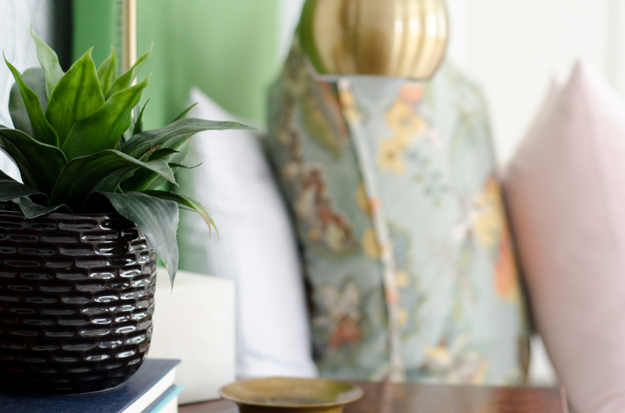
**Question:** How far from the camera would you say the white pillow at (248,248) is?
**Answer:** ~108.8 centimeters.

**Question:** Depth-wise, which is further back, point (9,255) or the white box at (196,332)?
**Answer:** The white box at (196,332).

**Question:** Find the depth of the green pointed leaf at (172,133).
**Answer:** ~64.3 centimeters.

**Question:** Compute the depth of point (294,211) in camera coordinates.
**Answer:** ~115.2 centimeters.

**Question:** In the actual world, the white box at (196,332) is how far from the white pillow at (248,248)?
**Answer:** ~28.1 centimeters.

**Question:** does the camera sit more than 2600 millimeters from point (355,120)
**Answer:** Nope.

